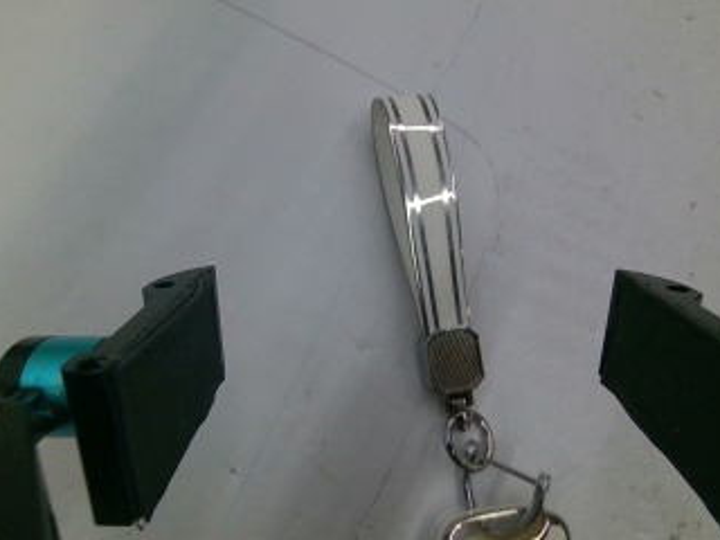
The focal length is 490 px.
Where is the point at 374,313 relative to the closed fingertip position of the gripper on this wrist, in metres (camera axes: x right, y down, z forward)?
(-0.006, 0.006, 0.033)

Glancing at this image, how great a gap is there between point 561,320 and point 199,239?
0.378 feet

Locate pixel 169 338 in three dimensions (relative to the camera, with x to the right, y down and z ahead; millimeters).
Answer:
(-30, 11, 78)

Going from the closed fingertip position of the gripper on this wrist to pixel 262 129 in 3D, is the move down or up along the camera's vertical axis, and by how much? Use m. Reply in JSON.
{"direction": "up", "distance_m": 0.052}

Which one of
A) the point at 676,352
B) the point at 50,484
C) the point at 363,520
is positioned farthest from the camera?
the point at 363,520

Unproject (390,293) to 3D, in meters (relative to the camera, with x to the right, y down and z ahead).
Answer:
(0.009, 0.007, 0.149)

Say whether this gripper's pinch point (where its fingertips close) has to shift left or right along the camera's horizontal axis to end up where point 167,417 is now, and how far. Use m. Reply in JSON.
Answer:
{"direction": "left", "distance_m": 0.041}

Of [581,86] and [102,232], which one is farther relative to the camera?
[581,86]

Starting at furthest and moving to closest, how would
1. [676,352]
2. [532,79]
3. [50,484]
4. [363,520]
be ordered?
[532,79], [363,520], [50,484], [676,352]

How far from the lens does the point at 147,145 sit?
0.147 metres

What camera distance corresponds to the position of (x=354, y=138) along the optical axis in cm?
15.9

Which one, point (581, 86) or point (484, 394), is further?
point (581, 86)

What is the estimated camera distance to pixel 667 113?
0.182 metres

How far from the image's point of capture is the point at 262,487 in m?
0.131

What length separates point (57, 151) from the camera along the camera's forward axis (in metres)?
0.142

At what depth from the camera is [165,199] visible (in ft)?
0.474

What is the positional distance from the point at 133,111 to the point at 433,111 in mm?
91

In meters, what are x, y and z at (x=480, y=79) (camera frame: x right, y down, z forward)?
(0.043, -0.067, 0.172)

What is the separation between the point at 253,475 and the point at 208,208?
0.253 ft

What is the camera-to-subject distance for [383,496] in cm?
13.6

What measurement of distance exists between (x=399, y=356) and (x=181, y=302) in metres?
0.077

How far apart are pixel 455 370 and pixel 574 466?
0.050m

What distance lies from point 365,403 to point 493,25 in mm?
142

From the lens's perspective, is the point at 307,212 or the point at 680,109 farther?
the point at 680,109

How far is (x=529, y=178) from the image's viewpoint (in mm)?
166

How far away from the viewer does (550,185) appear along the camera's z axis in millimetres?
167

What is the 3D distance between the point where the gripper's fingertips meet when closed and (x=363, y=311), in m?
0.035
